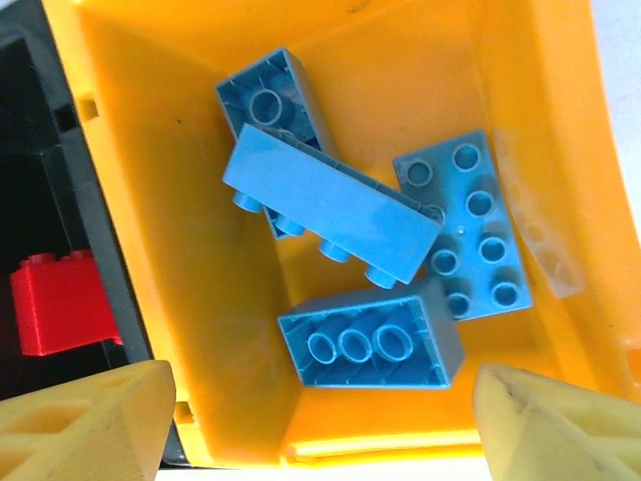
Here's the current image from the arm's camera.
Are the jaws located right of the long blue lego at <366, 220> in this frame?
no
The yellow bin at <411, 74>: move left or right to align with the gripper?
left
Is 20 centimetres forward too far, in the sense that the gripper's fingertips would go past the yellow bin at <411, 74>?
yes
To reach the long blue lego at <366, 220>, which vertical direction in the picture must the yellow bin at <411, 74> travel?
down
